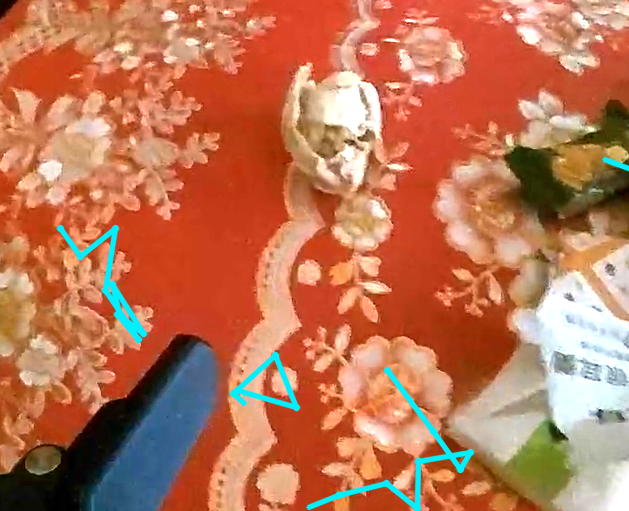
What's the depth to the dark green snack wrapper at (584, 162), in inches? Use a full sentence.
Relative to the camera, the dark green snack wrapper at (584, 162) sits at a depth of 9.5 in.
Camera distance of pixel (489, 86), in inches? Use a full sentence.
The photo places pixel (489, 86) at a depth of 11.9 in.
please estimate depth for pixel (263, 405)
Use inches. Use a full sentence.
The camera's distance to pixel (263, 405) comes out to 9.0 in.
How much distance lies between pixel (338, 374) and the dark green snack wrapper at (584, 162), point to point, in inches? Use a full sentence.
Measured point to point, pixel (338, 374) and the dark green snack wrapper at (584, 162) are 6.0 in apart.
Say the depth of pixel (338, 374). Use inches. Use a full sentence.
The camera sees pixel (338, 374) at a depth of 9.1 in.
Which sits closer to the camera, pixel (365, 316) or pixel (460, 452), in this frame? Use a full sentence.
Between pixel (365, 316) and pixel (460, 452), the one more in the foreground is pixel (460, 452).
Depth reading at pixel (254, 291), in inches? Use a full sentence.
Measured from the camera, pixel (254, 291) is 10.0 in away.
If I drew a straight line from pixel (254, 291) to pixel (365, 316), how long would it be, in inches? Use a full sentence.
The distance separating pixel (254, 291) and pixel (365, 316) is roughly 2.0 in.
